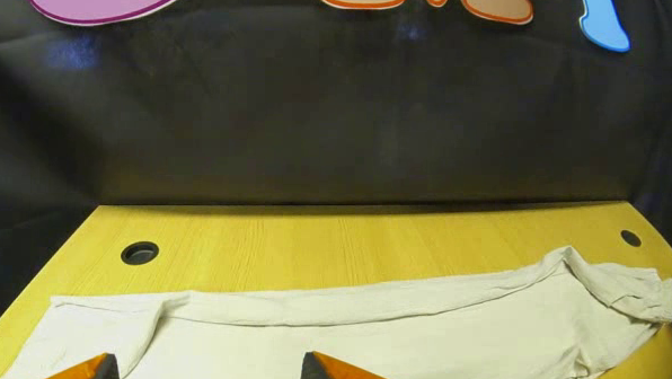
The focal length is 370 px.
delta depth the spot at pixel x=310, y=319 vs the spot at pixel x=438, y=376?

2.1 in

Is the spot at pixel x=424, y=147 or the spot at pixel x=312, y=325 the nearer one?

the spot at pixel x=312, y=325

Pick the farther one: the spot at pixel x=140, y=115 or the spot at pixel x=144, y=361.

the spot at pixel x=140, y=115

